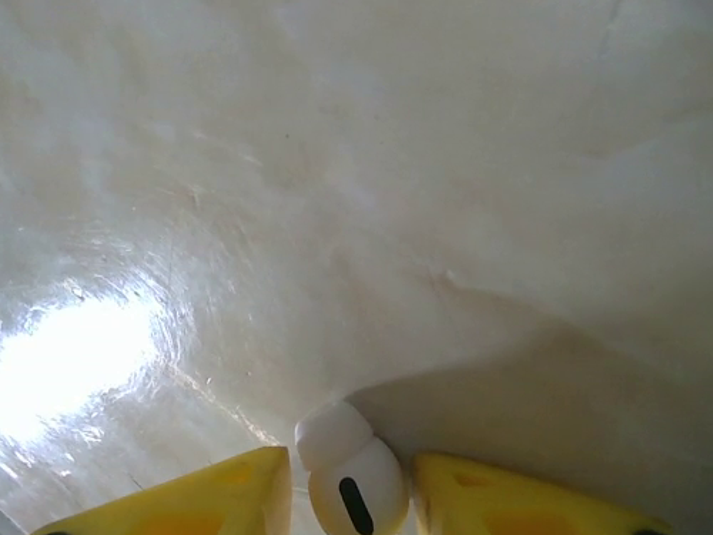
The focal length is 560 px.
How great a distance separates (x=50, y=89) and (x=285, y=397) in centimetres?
7.0

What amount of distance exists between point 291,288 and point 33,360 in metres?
0.109

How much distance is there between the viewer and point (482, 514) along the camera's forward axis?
0.224 feet

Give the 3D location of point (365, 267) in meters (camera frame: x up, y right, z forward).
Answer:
(0.000, 0.001, 0.079)

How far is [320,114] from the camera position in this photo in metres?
0.072

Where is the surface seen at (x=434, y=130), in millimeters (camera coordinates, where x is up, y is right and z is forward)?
(16, 9, 65)

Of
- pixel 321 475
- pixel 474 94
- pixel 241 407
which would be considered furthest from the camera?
pixel 241 407

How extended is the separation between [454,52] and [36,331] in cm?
13.6

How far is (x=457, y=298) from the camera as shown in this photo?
0.073 meters

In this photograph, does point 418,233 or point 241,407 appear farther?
point 241,407

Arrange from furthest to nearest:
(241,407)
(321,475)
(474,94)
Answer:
(241,407) > (321,475) > (474,94)

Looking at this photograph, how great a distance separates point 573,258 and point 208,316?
0.067 metres

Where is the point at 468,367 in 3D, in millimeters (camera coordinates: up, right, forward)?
(-14, 15, 77)

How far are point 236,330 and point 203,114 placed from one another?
0.127 ft

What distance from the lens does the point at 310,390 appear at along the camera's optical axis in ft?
0.320

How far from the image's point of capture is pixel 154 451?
0.141 meters

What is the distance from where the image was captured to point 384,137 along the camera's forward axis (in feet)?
0.225

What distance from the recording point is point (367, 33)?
0.064 metres

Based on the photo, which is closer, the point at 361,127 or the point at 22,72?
the point at 361,127

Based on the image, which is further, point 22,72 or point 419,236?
point 22,72

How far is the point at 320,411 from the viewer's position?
0.313ft

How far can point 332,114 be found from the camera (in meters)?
0.071

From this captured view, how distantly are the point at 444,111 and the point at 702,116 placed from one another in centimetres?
2.5
